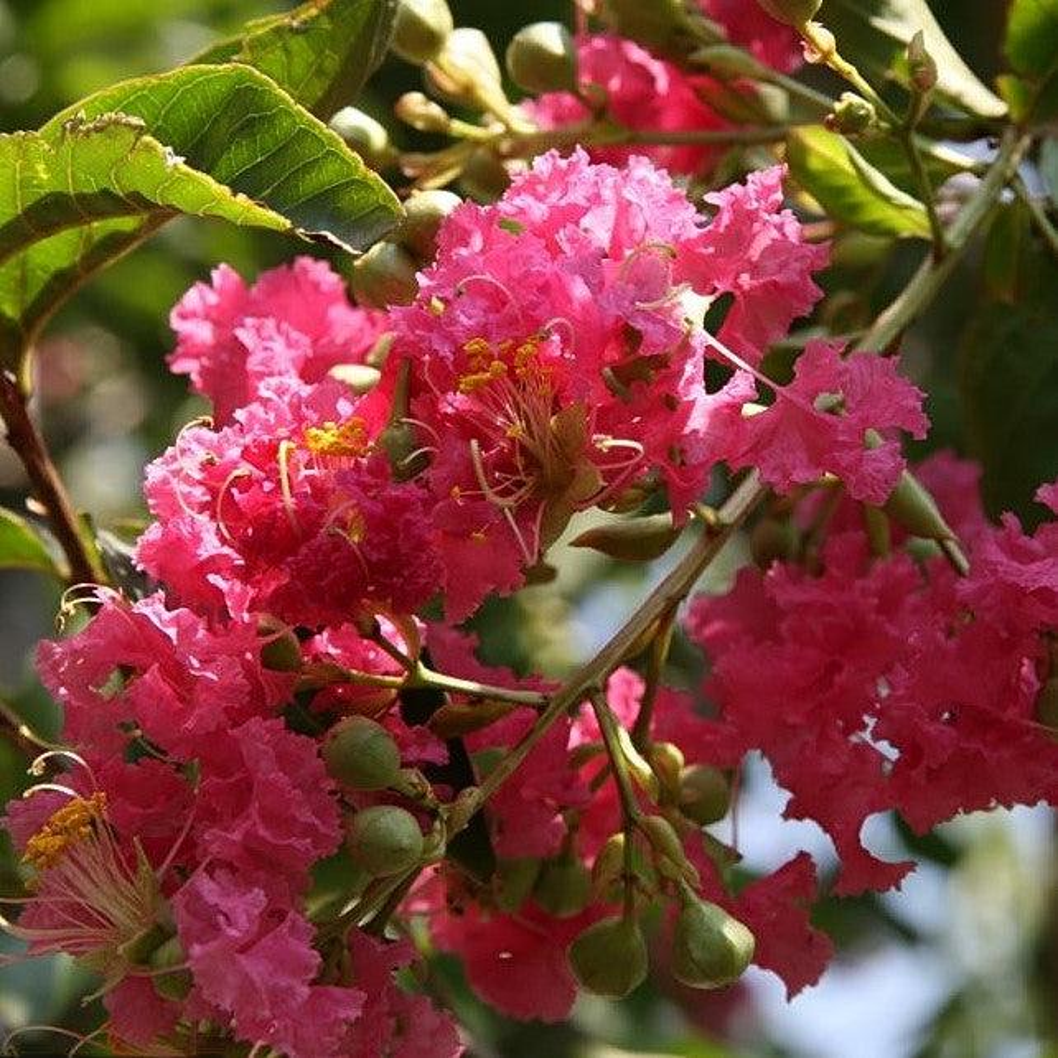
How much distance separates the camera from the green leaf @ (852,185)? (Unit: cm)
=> 40.9cm
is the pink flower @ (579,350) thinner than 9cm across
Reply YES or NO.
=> YES
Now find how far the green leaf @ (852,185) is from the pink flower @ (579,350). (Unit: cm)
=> 6.9cm
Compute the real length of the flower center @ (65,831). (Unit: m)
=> 0.011m
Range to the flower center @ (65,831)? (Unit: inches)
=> 13.7in
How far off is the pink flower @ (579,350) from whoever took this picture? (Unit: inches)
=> 13.9in
